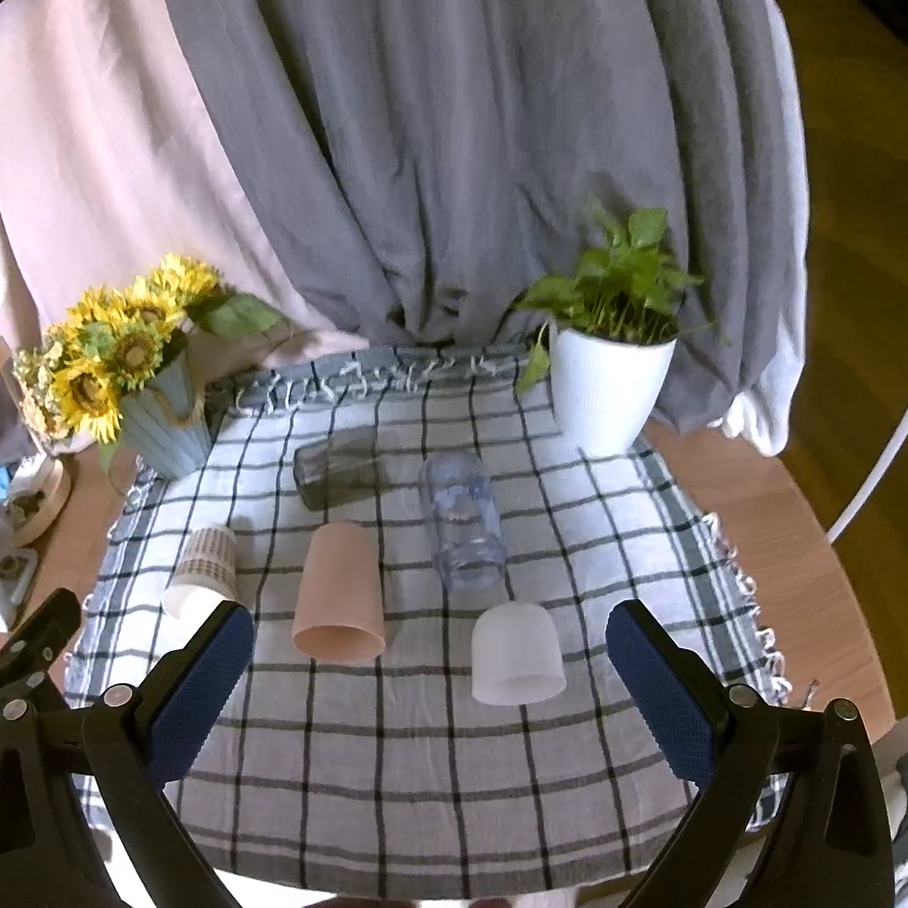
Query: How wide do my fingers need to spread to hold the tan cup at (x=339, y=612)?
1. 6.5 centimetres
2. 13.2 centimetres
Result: 1
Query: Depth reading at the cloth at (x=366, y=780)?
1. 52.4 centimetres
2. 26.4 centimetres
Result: 2
